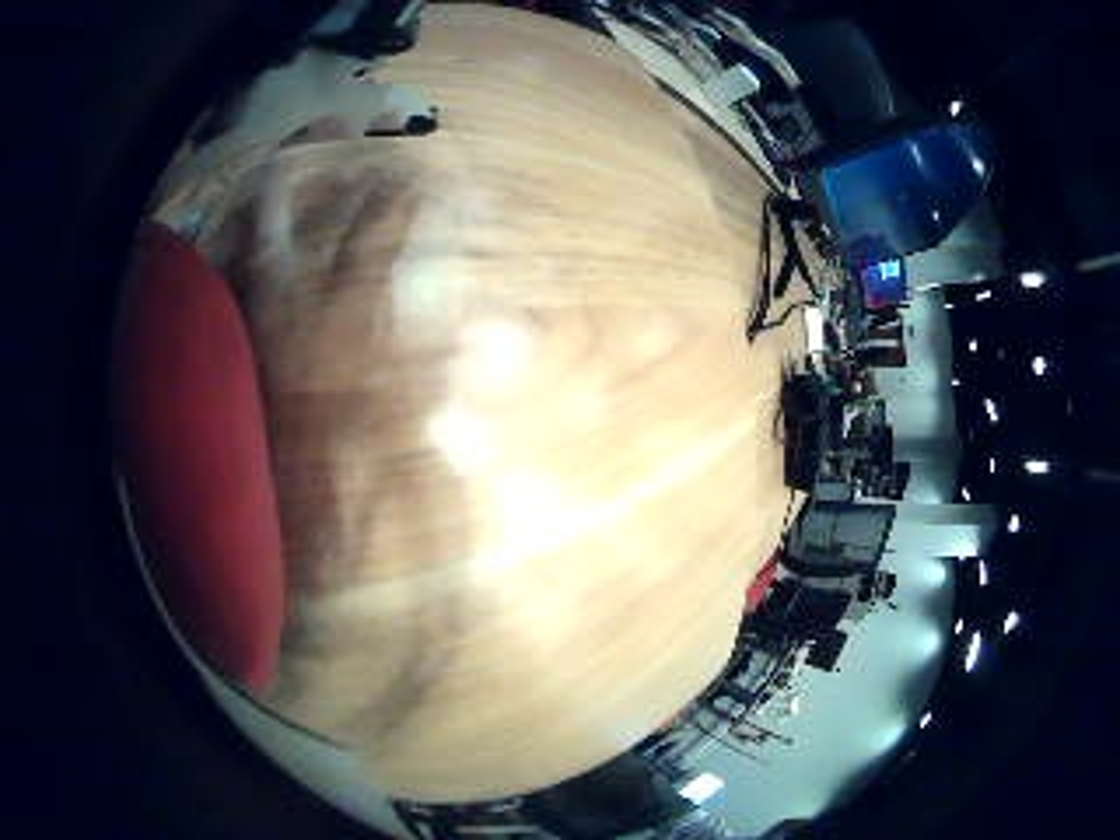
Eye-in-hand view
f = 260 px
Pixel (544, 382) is 0.0 in above the table.
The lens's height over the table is 3.3 in.
